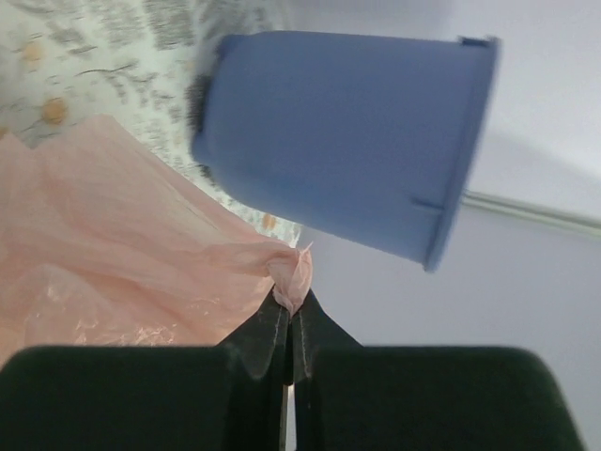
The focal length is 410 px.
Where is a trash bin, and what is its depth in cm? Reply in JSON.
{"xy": [333, 143], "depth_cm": 36.0}
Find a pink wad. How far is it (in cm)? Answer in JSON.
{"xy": [69, 246], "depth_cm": 22.8}
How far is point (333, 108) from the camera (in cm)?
35.9
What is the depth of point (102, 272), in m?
0.221
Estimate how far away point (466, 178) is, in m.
0.321
